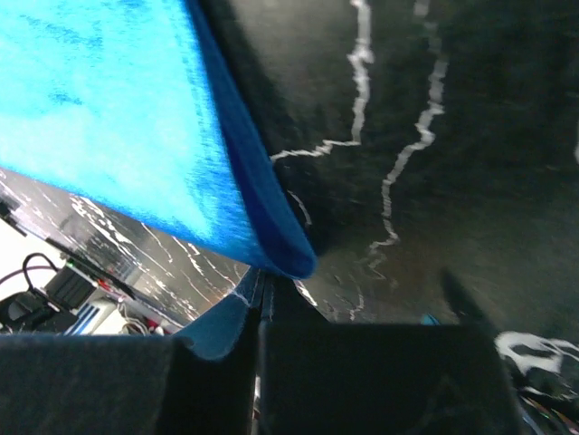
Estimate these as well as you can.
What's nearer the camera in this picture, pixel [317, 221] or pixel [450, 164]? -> pixel [450, 164]
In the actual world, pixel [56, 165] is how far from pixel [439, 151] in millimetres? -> about 194 millimetres
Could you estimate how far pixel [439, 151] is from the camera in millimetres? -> about 67 millimetres
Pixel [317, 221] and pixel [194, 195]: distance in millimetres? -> about 38 millimetres
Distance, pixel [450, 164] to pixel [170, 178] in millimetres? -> about 85 millimetres
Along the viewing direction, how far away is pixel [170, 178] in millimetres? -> about 122 millimetres
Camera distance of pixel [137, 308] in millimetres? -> about 800 millimetres
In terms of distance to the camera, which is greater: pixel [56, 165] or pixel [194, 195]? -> pixel [56, 165]
